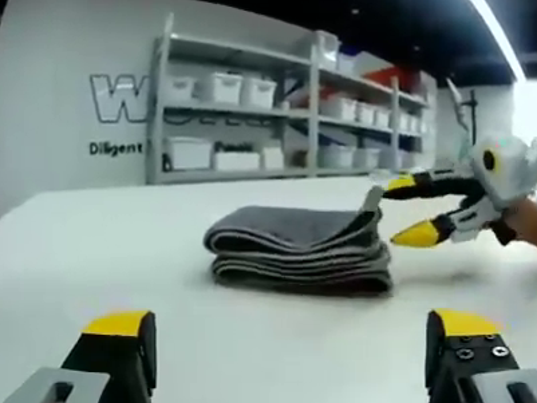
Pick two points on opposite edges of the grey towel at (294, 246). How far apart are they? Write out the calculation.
Real size ≈ 16.6 cm
Edges: (216, 255), (381, 238)
Size in the image = √((381 − 216)² + (255 − 238)²) = 166 px
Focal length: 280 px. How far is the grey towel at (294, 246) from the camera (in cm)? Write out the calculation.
Depth = focal length × real size ÷ size in the image = 280 × 16.6 ÷ 166 = 28.0 cm
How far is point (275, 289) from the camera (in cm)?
26.8
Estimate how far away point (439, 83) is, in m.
5.12
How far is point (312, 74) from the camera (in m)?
2.72
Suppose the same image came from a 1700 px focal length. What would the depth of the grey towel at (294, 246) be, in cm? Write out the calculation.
Depth = focal length × real size ÷ size in the image = 1700 × 16.6 ÷ 166 = 170.0 cm
